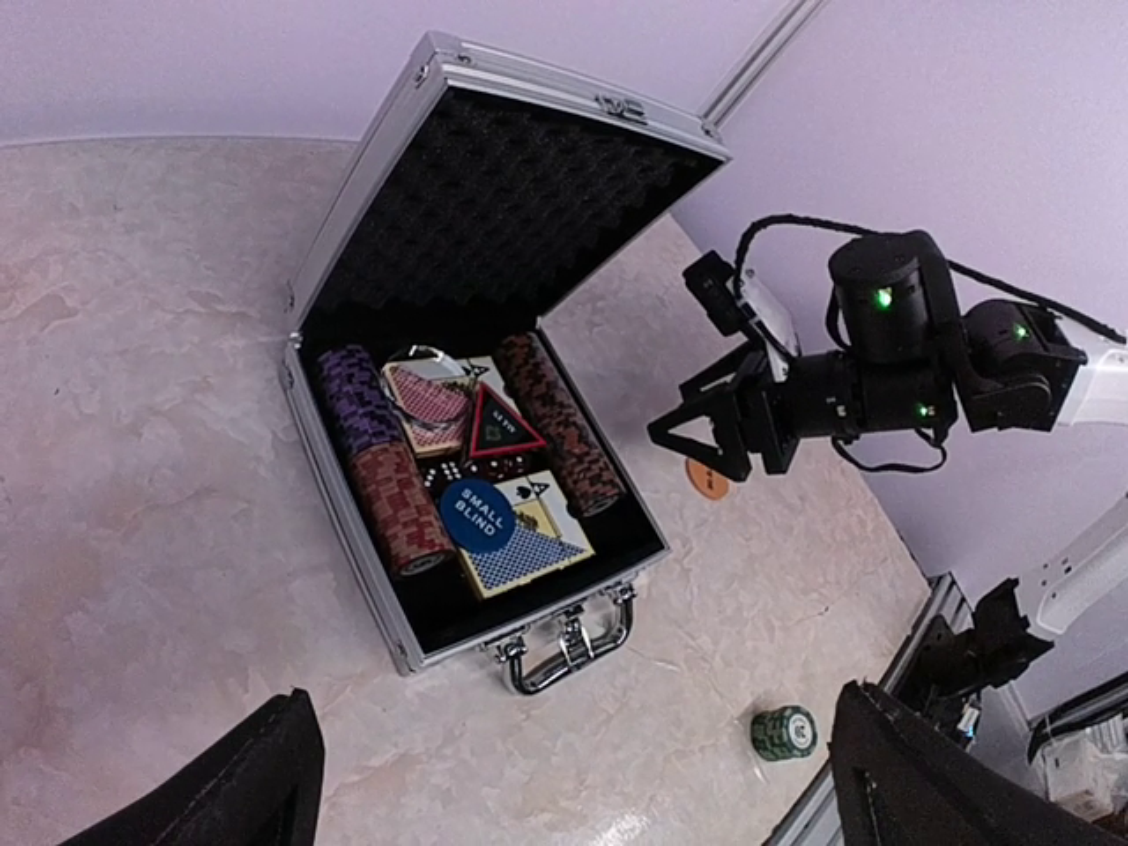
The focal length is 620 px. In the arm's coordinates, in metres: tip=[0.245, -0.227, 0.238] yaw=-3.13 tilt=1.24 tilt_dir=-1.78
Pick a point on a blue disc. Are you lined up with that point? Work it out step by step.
Blue disc: pixel (480, 519)
Spot straight below the gripper: (318, 807)
Offset right in the picture ≈ 0.063 m
Offset up in the picture ≈ 0.171 m
Picture right, in the arm's axes = (cos(yaw), sin(yaw)) = (cos(-3.13), sin(-3.13)) = (-1.000, -0.012)
Picture up, in the arm's axes = (-sin(yaw), cos(yaw)) = (0.012, -1.000)
Move = offset right · picture right + offset up · picture up = 0.063 · (-1.000, -0.012) + 0.171 · (0.012, -1.000) = (-0.061, -0.172) m
Goal = tip + move = (0.245, -0.227) + (-0.061, -0.172) = (0.184, -0.399) m
Distance to move = √((-0.061)² + (-0.172)²) = 0.182 m
Lined up (within 0.02 m)? 0.182 ≥ 0.02, so no
